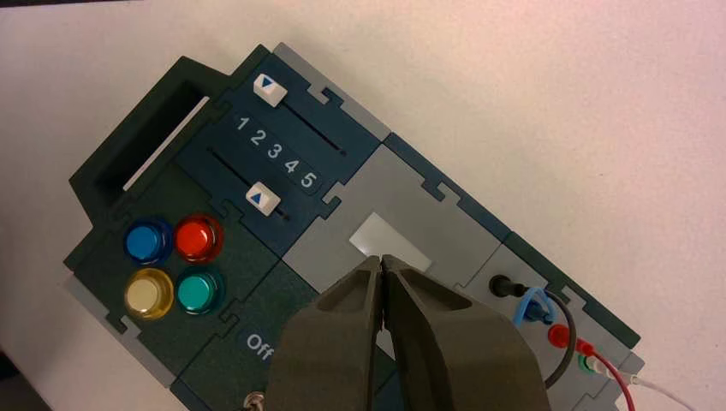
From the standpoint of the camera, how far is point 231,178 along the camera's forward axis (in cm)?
23.9

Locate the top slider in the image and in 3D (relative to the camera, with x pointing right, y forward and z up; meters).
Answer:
(267,88), at (-0.056, 0.228, 0.075)

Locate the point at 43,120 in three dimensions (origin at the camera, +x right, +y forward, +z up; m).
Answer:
(-0.300, 0.344, 0.083)

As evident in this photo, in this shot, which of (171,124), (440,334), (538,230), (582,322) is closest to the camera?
(440,334)

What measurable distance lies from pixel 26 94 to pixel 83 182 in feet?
0.631

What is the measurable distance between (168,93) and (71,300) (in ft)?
0.728

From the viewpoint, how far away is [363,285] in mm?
106

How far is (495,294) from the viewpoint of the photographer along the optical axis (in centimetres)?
22.1

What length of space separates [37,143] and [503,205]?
43.5cm

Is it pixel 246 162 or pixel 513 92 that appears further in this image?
pixel 513 92

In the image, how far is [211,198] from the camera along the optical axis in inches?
9.38

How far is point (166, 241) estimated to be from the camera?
0.768 ft

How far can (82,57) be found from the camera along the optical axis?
0.348 m

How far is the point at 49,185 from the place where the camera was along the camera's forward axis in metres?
0.337

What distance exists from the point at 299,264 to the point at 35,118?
31.7 cm

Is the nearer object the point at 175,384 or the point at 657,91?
the point at 175,384

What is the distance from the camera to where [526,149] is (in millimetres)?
317

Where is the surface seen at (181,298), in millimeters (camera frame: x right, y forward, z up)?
(-109, 224, -56)
